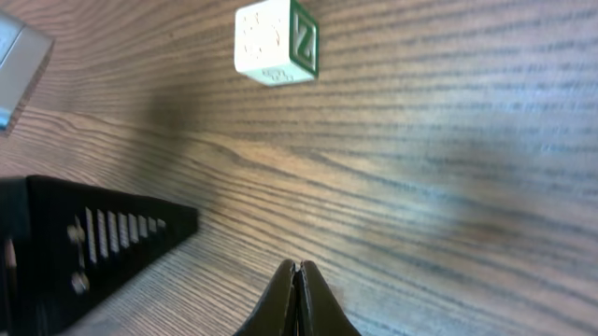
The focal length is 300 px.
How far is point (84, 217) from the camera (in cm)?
12.8
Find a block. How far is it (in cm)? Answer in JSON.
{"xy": [277, 29], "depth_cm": 13.6}
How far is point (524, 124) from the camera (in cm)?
11.6
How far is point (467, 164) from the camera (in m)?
0.12
